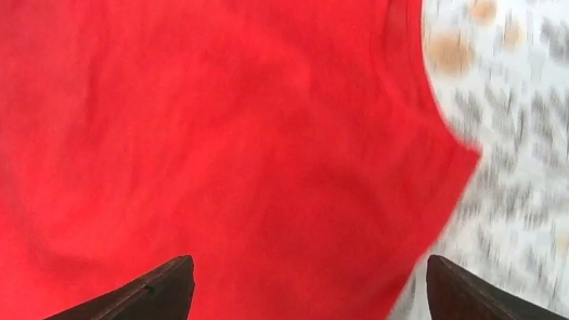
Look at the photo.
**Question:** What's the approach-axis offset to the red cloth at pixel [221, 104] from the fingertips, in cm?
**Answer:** 17.2

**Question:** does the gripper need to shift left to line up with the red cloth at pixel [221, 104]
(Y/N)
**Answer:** Y

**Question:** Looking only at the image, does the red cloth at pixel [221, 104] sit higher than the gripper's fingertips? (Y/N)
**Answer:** Y

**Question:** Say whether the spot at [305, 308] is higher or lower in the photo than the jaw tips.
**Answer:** lower

